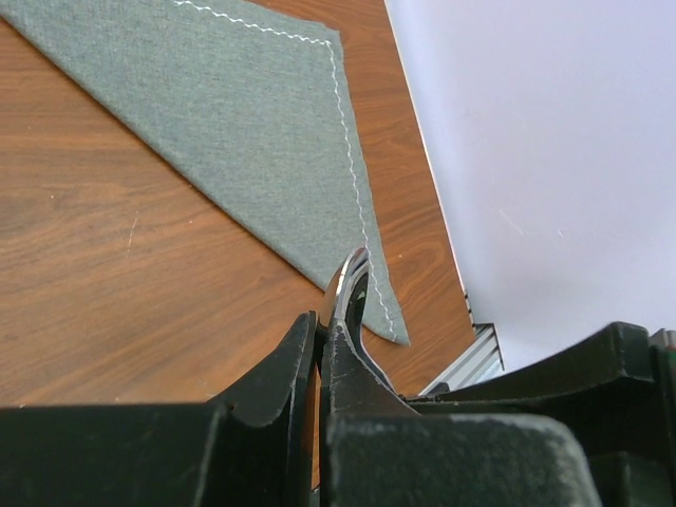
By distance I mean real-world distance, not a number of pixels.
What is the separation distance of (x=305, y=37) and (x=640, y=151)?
0.497 meters

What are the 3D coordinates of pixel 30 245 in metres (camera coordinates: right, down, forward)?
(-0.251, -0.009, 0.325)

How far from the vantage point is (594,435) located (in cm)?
15.4

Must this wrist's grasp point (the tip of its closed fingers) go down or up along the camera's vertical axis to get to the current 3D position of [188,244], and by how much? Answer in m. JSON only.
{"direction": "up", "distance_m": 0.037}

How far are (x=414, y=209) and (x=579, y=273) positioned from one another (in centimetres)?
29.3

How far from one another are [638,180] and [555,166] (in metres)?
0.116

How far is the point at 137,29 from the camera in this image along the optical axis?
0.403 meters

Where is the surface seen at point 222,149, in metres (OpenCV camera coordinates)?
(-0.135, -0.118, 0.453)

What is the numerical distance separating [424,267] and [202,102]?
0.421 m

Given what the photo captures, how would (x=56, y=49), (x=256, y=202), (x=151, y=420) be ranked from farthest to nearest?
(x=256, y=202) → (x=56, y=49) → (x=151, y=420)

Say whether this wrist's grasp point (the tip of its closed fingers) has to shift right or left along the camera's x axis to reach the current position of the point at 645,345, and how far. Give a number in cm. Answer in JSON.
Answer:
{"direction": "right", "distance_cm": 11.1}

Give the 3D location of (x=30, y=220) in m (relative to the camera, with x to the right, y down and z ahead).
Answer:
(-0.253, -0.029, 0.326)

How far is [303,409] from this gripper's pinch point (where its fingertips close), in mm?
70

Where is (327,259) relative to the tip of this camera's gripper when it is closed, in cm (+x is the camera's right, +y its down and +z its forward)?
(-1.4, -2.1, 38.9)

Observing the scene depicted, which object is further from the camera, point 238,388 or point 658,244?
point 658,244

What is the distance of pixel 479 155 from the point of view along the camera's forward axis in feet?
2.409

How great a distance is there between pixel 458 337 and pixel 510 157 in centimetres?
32.5

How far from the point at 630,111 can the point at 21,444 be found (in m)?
0.723

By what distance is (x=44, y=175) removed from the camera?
0.337 m

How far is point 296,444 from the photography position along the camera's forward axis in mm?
61

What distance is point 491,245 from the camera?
2.513 ft

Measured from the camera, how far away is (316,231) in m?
0.533

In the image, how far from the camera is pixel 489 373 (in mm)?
785

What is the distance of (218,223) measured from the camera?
17.33 inches

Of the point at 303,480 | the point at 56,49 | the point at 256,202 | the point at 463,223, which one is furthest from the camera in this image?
the point at 463,223

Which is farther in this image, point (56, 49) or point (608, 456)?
point (56, 49)

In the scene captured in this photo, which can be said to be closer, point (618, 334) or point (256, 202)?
point (618, 334)
